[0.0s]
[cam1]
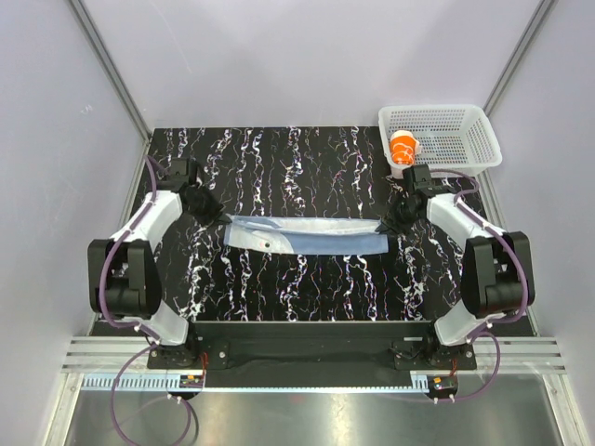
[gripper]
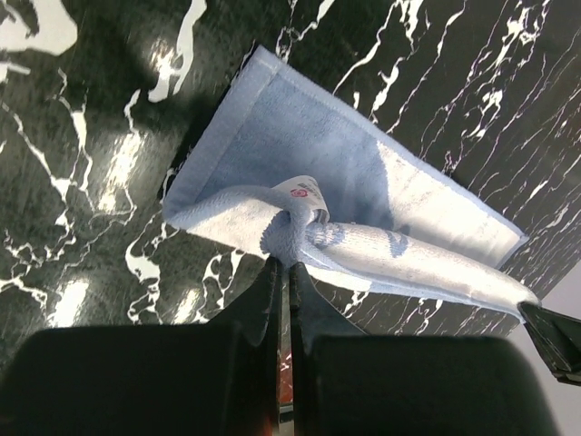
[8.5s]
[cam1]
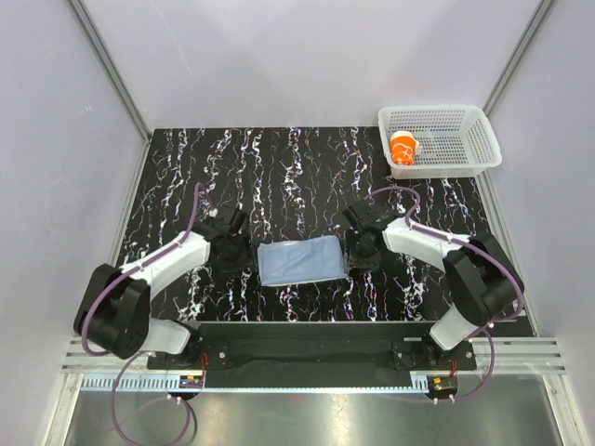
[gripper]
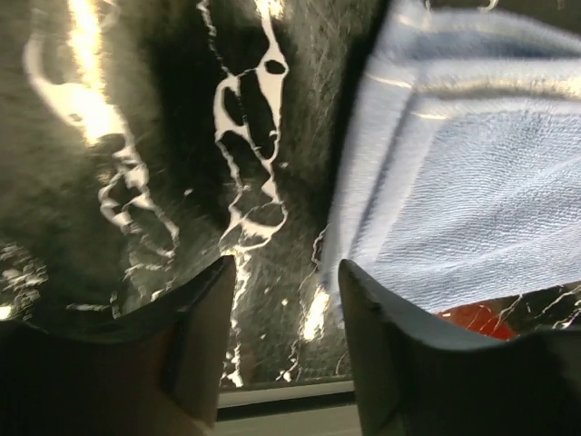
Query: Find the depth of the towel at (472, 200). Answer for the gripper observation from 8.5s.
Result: Its depth is about 15.9 cm.
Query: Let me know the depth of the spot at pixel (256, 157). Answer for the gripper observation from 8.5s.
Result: Somewhere near 13.9 cm.
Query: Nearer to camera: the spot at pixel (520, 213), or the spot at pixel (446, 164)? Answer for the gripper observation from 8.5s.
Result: Going with the spot at pixel (446, 164).
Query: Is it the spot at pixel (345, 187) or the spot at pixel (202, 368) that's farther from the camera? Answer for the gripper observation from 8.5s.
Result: The spot at pixel (345, 187) sits farther back.
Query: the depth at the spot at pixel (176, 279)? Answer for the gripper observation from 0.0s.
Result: Estimated at 23.7 cm.
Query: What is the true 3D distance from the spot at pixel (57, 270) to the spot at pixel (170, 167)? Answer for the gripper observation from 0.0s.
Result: That's roughly 8.5 cm.
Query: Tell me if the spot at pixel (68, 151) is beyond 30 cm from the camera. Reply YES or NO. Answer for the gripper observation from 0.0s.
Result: NO
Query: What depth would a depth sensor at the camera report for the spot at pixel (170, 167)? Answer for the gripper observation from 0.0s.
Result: Its depth is about 19.1 cm.
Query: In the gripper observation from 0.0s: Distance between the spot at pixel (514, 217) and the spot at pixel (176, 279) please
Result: Straight line: 40.2 cm.
